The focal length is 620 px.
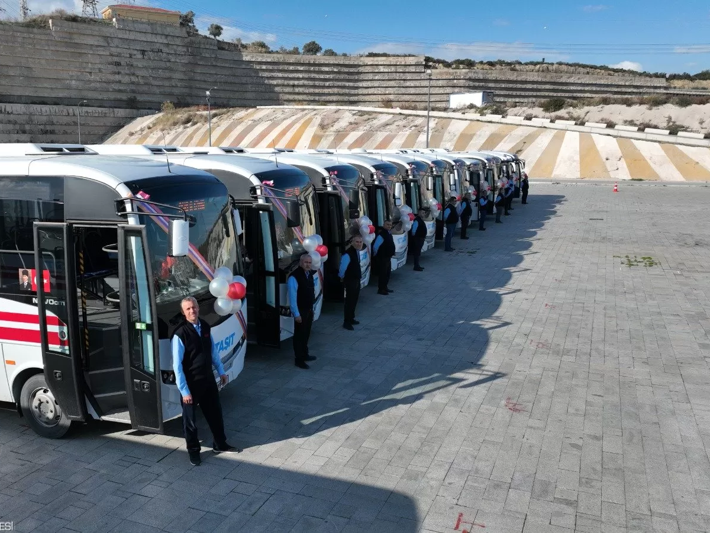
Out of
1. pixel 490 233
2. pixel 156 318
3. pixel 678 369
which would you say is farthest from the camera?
pixel 490 233

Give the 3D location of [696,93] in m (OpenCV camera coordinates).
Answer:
(42.63, -21.63, 81.10)

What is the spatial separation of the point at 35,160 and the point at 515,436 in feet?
18.9

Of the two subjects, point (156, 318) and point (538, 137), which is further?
point (538, 137)

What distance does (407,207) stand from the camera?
48.7 feet

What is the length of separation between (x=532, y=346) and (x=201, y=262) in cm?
561

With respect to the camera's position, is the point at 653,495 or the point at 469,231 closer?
the point at 653,495

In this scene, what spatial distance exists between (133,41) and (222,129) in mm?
21662

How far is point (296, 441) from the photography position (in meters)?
6.49

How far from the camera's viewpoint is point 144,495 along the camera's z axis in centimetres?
541

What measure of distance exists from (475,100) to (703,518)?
231 feet

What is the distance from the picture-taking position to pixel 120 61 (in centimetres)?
7383

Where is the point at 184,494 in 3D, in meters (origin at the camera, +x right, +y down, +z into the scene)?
(-1.51, 2.03, 5.45)

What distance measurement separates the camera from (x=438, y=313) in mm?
11676

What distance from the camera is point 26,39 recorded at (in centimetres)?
6611

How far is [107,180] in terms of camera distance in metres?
5.81

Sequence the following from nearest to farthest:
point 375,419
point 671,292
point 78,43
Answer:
point 375,419
point 671,292
point 78,43

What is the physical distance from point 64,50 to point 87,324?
74.5 metres

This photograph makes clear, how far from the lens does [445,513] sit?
17.4 feet

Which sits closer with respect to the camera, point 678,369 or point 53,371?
point 53,371

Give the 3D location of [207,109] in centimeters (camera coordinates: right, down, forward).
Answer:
(-1762, -1867, 7323)

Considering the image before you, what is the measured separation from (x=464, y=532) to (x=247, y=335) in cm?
445

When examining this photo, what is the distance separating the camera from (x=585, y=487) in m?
5.77
